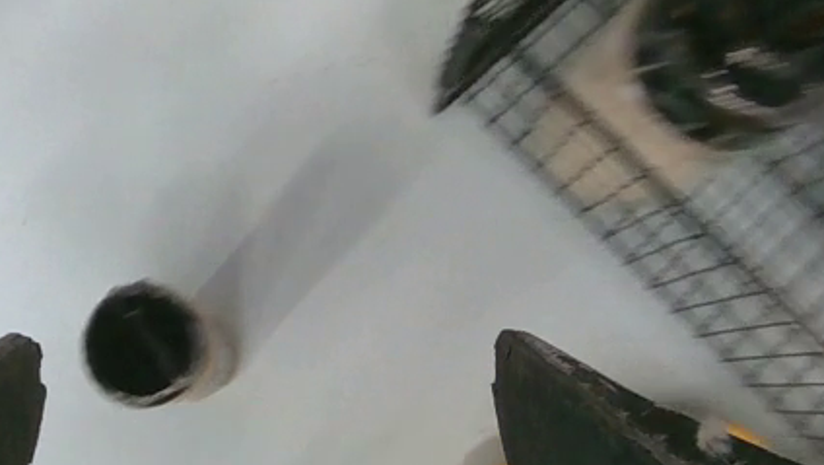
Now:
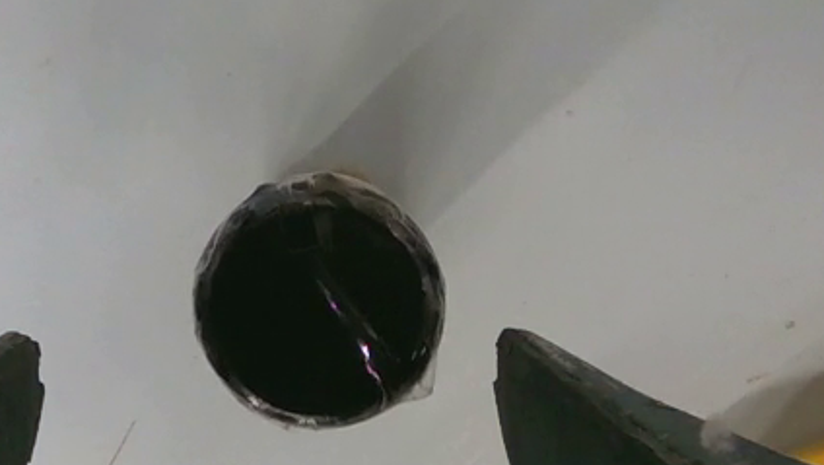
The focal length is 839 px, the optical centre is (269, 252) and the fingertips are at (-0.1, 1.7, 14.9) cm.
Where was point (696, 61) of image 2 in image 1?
[406, 241]
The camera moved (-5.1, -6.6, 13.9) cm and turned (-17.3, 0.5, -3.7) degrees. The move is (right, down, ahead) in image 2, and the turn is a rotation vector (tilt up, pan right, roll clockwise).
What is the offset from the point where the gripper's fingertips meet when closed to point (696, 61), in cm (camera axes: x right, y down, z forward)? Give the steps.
Match in image 1: (406, 241)
Lens distortion: small
Corrected for the turn = (406, 241) rotated by (17.3, -0.5, 3.7) degrees = (414, -12)
Shift in x = 414 - 696 = -282 px
Pixels from centre = 414 - 269 = 145 px
Depth = (focal length * move right - pixels from centre * move ahead) / shift = (839 * (-5.1) - 145 * 13.9) / (-282) = (-4278.9 - 2015.5) / (-282) = -6294.4 / (-282) = 22.3 cm
Right of the camera ≈ 11.5 cm
Down from the camera ≈ -5.1 cm
Offset = (right, down, depth) - fingertips = (11.5, -5.1, 22.3) - (-0.1, 1.7, 14.9) = (11.6, -6.8, 7.4) cm
Would closing now pinch that exact spot? no
